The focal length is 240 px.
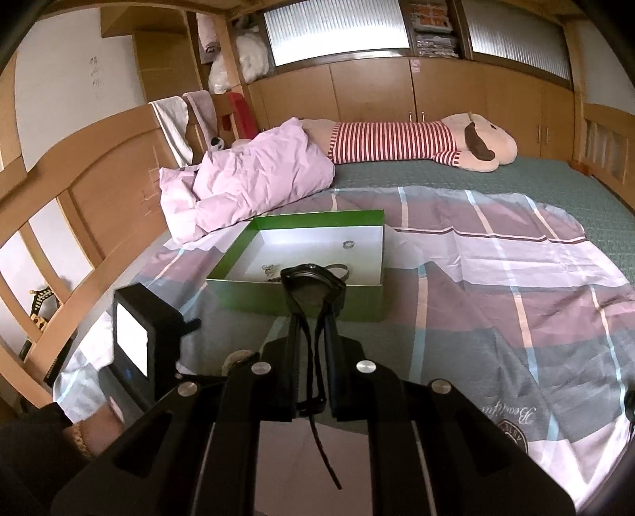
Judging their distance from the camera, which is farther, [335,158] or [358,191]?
[335,158]

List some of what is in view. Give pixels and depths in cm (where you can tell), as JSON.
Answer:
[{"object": "black watch", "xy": [313, 279]}, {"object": "quilt", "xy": [253, 179], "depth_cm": 65.3}]

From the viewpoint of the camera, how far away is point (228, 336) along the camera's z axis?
1.168 feet

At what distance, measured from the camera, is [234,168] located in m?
0.669

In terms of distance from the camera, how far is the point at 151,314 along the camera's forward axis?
143mm

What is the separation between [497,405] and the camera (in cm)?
18.0

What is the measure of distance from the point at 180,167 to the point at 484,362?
37.99 inches

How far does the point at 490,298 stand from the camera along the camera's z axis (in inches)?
11.94

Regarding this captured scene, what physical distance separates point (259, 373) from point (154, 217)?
78.2 centimetres

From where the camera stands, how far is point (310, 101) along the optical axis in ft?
3.404

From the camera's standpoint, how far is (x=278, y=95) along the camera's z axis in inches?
41.24

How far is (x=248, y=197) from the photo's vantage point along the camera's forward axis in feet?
2.106

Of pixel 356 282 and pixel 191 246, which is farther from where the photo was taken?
pixel 191 246

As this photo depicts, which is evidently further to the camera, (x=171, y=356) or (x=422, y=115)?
(x=422, y=115)

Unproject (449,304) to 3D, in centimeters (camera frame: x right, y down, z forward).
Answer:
(19.7, 6.7, 31.3)

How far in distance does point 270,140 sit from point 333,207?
33.0cm

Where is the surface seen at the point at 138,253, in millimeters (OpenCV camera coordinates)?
(-530, -16, 600)

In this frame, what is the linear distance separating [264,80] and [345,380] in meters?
1.361
